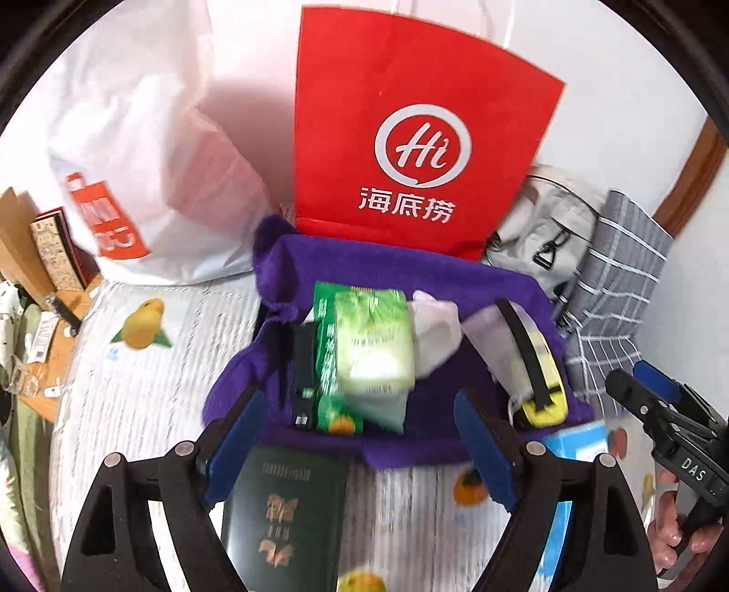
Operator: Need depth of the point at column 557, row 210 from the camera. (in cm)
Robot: Approximately 26.0 cm
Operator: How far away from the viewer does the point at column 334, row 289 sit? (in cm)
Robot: Approximately 23.4 cm
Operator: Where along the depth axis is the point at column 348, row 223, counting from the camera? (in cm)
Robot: Approximately 28.7 cm
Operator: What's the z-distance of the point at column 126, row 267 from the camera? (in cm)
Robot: Approximately 21.6 cm
